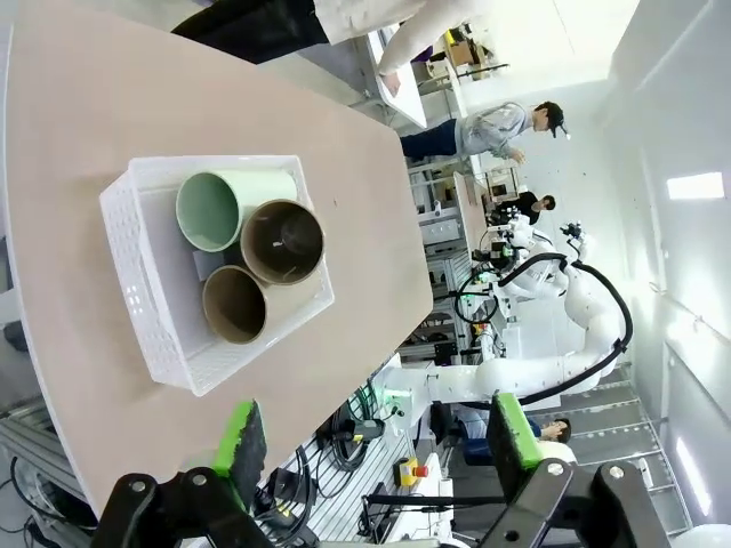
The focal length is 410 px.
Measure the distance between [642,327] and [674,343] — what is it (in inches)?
30.45

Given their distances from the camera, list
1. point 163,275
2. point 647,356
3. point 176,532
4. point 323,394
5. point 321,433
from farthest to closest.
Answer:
point 647,356
point 321,433
point 323,394
point 163,275
point 176,532

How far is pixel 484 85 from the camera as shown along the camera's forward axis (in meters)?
3.801

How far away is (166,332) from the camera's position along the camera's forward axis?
34.3 centimetres

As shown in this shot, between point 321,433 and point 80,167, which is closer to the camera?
point 80,167

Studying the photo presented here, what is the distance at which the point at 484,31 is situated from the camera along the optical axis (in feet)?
11.771

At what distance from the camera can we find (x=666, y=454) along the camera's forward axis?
2934mm

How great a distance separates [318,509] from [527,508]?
866 mm

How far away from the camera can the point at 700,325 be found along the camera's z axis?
2419mm

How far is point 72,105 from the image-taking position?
30.6 cm

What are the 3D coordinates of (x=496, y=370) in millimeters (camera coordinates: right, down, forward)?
(378, 262, 1135)

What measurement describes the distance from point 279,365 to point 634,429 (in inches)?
166.63

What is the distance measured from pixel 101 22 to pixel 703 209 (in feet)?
10.964

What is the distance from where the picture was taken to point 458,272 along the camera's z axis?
8.883ft

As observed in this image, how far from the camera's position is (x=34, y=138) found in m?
0.269

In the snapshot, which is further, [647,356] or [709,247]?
[647,356]

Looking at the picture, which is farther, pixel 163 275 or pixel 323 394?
pixel 323 394

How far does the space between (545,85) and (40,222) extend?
4.386 meters

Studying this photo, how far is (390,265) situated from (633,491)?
3.117ft

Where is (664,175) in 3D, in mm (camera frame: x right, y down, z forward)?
(2518, -881, 2763)

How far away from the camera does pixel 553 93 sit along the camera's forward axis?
3717mm

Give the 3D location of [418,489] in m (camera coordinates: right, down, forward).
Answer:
(0.172, 0.674, 1.209)

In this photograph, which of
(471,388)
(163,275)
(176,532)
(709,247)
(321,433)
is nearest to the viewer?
(176,532)
